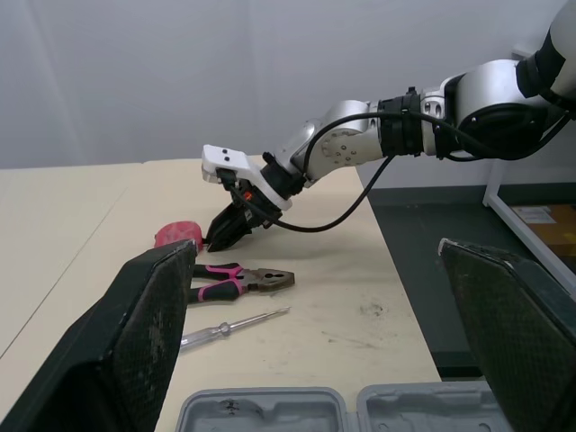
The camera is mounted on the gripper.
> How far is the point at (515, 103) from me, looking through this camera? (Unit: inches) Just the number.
10.9
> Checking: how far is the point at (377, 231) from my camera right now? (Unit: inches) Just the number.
17.7
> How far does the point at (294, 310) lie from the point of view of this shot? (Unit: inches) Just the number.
14.0
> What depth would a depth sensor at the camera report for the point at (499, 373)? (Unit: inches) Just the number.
2.9
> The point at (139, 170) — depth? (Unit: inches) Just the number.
25.6
